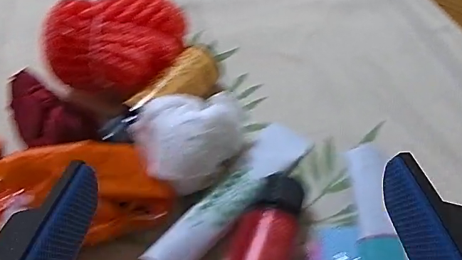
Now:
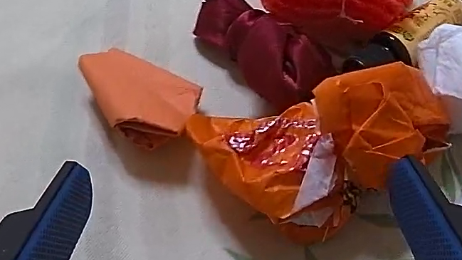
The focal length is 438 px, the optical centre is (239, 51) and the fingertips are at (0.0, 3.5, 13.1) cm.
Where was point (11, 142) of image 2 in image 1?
out of view
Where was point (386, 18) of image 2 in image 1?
[130, 79]
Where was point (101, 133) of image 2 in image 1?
out of view
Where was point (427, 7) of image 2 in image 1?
[177, 66]
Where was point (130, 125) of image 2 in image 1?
out of view
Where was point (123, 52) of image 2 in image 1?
out of view
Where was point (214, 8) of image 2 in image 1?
[18, 84]
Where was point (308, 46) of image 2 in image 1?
[62, 114]
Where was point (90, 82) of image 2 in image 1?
out of view
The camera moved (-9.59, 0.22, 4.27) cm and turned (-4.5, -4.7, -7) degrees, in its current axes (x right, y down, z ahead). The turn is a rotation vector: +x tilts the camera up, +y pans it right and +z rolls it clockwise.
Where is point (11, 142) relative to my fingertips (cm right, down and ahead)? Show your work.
Same point in image 1: out of view, so can't triangulate
Estimated depth ≈ 16.0 cm
Right of the camera ≈ -9.4 cm
Down from the camera ≈ 3.8 cm
From the fingertips = (right, down, depth) − fingertips = (-9.4, 3.8, 16.0) − (0.0, 3.5, 13.1) = (-9.4, 0.3, 2.9) cm
Between the fingers? no
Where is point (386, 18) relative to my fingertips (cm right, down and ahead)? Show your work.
Same point in image 1: (130, 79)
Lens distortion: small
Corrected for the turn = (130, 79) rotated by (4.5, 4.7, 7) degrees = (167, 33)
Shift in x = 167 − 386 = -219 px
Pixels from centre = 167 − 239 = -72 px
Depth = (focal length × move right − pixels from centre × move ahead) / shift = (438 × (-9.59) − (-72) × 4.27) / (-219) = (-4200.42 − (-307.44)) / (-219) = -3892.98 / (-219) = 17.8 cm
Right of the camera ≈ 6.2 cm
Down from the camera ≈ -1.4 cm
From the fingertips = (right, down, depth) − fingertips = (6.2, -1.4, 17.8) − (0.0, 3.5, 13.1) = (6.2, -4.9, 4.7) cm
Between the fingers? no
